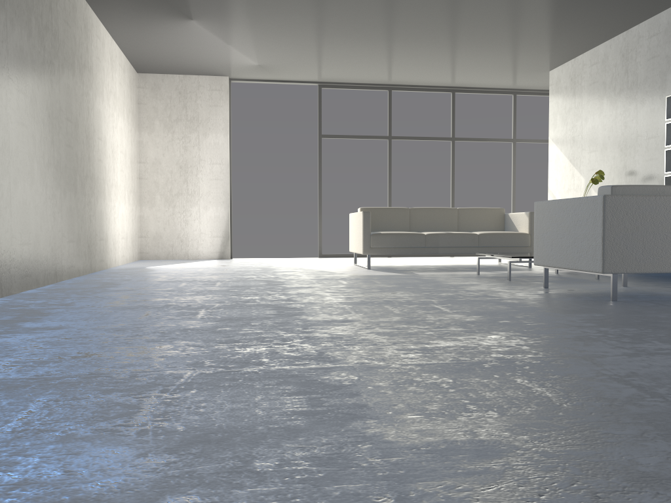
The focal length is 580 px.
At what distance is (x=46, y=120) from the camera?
4247 millimetres

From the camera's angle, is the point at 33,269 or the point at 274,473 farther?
the point at 33,269

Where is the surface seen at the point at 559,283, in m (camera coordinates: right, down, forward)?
(1.65, 0.24, 4.30)

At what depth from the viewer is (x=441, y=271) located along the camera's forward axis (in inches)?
221

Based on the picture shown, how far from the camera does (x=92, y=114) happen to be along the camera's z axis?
5.52m

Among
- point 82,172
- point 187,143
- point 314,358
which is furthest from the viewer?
point 187,143

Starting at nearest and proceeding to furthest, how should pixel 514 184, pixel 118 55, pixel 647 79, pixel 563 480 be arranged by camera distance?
pixel 563 480, pixel 647 79, pixel 118 55, pixel 514 184

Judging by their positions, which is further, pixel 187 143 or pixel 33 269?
pixel 187 143

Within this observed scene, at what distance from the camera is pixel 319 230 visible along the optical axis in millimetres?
8358

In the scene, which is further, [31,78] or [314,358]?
[31,78]

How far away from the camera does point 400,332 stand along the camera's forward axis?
2.27m

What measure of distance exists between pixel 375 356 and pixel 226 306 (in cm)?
139

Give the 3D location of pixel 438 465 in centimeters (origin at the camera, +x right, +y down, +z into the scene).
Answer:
(18, 36, 99)

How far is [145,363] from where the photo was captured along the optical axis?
1.74 metres

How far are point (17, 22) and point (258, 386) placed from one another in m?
3.42

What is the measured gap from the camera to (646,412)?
127cm

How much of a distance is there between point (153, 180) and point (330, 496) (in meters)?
7.50

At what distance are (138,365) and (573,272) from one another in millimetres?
4619

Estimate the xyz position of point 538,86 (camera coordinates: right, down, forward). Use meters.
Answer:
(2.99, -2.42, 8.53)

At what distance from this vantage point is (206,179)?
7936mm

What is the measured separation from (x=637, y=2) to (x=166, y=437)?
19.4 ft

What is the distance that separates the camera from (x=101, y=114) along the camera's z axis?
5864mm

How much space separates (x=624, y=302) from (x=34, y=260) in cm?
376
